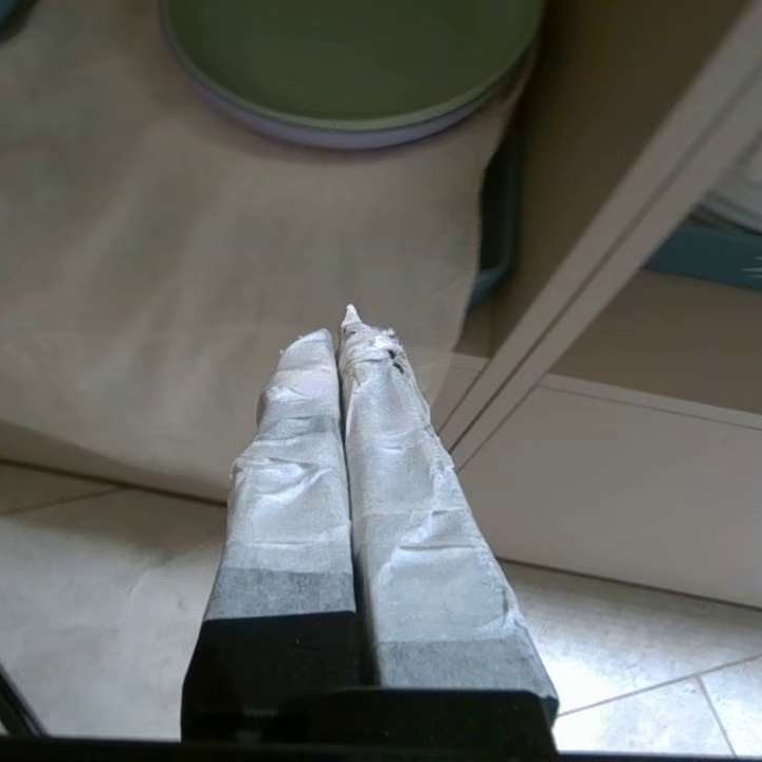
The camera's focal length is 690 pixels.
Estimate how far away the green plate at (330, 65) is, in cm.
34.4
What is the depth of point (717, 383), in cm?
40.1
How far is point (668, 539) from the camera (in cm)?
60.0
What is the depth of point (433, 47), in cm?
37.2
